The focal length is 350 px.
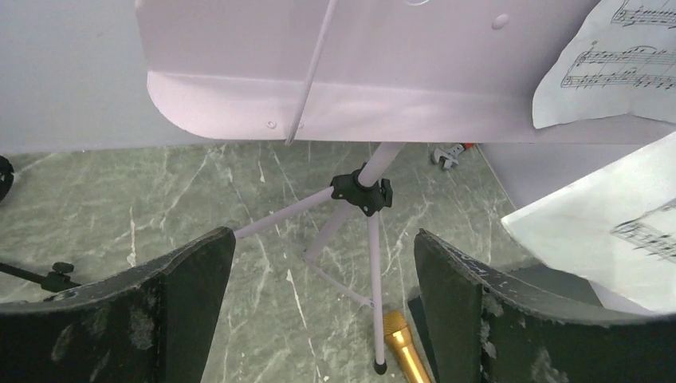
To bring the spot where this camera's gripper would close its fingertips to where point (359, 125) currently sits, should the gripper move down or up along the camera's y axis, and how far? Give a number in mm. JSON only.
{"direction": "up", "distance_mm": 52}

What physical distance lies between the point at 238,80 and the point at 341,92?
0.170ft

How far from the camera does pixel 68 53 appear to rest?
444 mm

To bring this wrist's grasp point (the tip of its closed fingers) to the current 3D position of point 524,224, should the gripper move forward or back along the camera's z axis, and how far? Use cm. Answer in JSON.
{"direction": "back", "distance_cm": 2.3}

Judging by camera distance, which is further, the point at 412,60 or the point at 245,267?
the point at 245,267

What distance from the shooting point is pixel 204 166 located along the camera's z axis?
629mm

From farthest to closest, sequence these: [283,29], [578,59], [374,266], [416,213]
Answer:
[416,213] → [374,266] → [578,59] → [283,29]

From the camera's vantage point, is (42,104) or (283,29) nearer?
(283,29)

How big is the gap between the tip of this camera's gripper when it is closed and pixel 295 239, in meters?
0.475

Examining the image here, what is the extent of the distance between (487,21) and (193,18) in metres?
0.139

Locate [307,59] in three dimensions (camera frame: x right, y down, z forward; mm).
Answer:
(-14, -64, 164)

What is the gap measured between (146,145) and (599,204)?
663 millimetres

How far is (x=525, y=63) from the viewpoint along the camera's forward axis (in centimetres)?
20.0

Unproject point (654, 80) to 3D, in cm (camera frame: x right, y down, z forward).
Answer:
(22.4, -8.0, 24.0)

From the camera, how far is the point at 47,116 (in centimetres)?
50.5

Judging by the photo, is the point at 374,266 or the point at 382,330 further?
the point at 382,330

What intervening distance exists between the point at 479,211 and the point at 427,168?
6.21 inches

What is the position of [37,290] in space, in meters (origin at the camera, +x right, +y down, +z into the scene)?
(-0.395, 0.127, 0.449)

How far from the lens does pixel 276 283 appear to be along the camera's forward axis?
563mm

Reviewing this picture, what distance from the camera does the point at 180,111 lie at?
153 mm

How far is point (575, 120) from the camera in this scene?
0.777 ft

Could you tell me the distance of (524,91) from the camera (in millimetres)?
217

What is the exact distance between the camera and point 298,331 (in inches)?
21.09

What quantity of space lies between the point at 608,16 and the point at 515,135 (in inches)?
2.93

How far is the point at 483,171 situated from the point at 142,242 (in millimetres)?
790

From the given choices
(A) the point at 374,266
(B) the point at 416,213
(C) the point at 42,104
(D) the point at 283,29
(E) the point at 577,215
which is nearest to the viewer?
(E) the point at 577,215

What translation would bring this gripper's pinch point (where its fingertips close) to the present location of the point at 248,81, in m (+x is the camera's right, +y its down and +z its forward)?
(-0.037, -0.071, 0.016)
